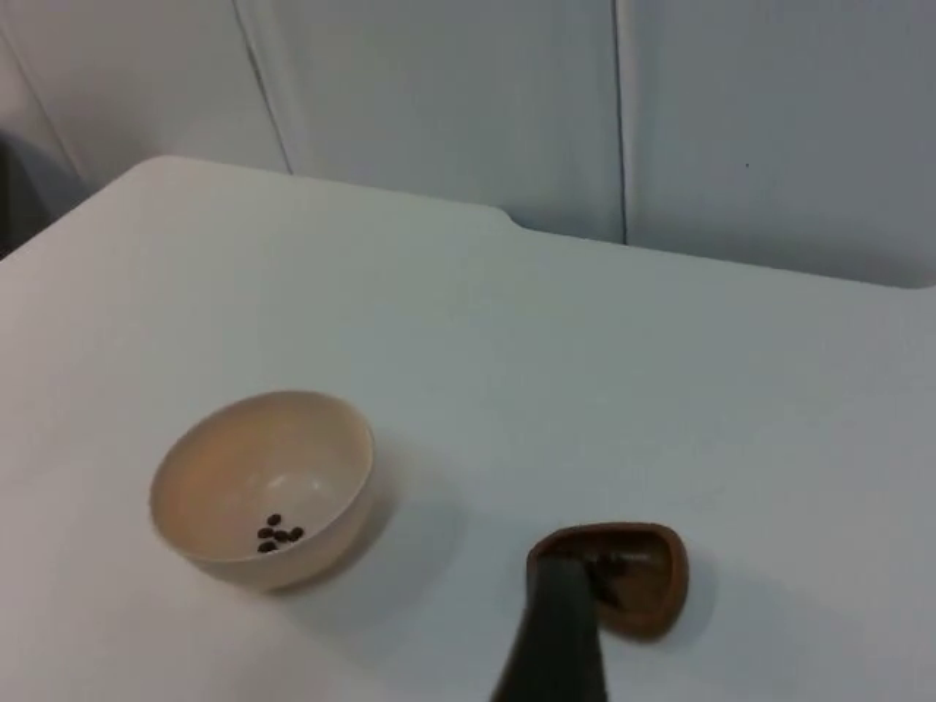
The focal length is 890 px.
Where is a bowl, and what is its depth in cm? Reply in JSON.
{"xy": [265, 484], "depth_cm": 63.7}
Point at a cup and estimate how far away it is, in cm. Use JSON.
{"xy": [644, 578], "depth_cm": 53.9}
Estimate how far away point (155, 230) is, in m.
0.966
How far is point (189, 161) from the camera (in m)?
1.084
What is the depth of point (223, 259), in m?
0.902
